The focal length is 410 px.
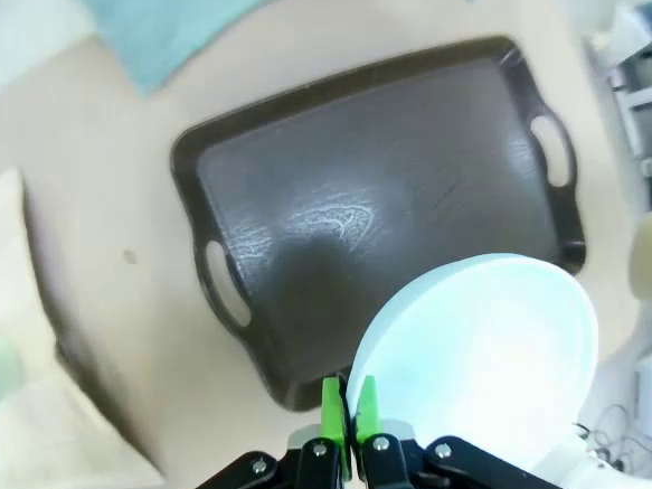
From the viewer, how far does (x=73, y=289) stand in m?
0.339

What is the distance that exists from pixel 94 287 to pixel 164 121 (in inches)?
6.78

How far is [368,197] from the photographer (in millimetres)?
408

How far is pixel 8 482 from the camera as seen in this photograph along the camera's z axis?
0.301 metres

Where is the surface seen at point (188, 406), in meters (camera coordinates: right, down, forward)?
(-0.140, 0.164, 0.374)

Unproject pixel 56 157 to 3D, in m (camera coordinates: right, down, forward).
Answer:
(-0.260, -0.086, 0.327)

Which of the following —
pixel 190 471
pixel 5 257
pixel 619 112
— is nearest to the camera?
pixel 5 257

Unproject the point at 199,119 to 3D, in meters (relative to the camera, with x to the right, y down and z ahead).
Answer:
(-0.120, -0.119, 0.361)

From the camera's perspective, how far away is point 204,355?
0.377 m

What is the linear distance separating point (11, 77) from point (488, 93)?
21.14 inches

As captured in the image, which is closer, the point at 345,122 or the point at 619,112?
the point at 345,122

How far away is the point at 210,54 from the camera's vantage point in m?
0.361

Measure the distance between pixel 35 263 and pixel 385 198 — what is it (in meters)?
0.362

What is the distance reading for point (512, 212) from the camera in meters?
0.458

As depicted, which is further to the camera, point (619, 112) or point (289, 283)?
point (619, 112)

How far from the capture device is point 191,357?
1.226ft

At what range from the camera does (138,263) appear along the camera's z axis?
35.6 centimetres

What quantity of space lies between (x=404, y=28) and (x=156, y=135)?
293 millimetres

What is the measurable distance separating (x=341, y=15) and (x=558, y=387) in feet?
1.319

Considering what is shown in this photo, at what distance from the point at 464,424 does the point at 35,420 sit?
0.409 metres

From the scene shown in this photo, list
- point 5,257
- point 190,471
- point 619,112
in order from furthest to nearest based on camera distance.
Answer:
point 619,112, point 190,471, point 5,257

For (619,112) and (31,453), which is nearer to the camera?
(31,453)

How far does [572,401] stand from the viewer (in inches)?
6.08
